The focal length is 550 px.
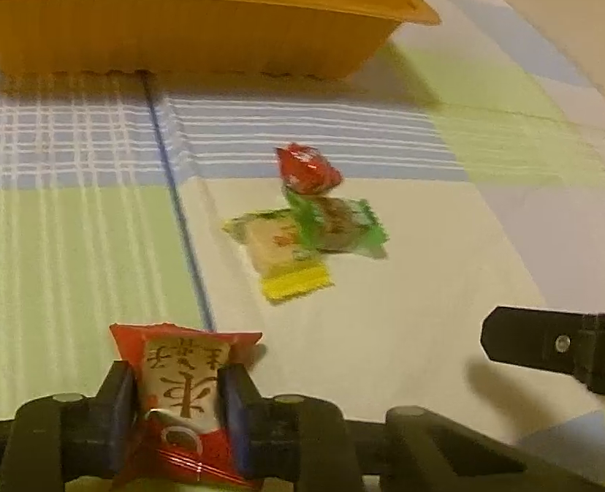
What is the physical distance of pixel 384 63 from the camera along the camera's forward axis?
0.373 metres

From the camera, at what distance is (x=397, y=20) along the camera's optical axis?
10.93 inches

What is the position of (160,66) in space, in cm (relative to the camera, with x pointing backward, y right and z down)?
(-28.2, -7.5, -9.9)

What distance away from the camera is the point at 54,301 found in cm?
18.1

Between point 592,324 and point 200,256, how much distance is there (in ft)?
0.487

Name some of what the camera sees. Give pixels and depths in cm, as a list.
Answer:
- red wrapped snack (185, 401): 13.8 cm
- orange plastic tray (174, 21): 25.1 cm

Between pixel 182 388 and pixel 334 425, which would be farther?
pixel 182 388

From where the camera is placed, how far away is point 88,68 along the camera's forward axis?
266 millimetres

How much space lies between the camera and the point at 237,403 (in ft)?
0.384

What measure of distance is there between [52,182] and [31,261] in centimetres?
4.4

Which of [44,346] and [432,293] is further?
[432,293]

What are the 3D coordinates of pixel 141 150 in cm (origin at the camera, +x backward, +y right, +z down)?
(-24.6, -7.5, -4.5)

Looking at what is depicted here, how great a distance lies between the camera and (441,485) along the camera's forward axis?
0.073 metres

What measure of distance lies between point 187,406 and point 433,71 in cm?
33.2

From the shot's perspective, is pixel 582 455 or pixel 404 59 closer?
pixel 582 455

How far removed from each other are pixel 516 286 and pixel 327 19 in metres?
0.169

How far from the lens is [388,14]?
0.274 meters

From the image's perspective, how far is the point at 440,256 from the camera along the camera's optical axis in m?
0.259
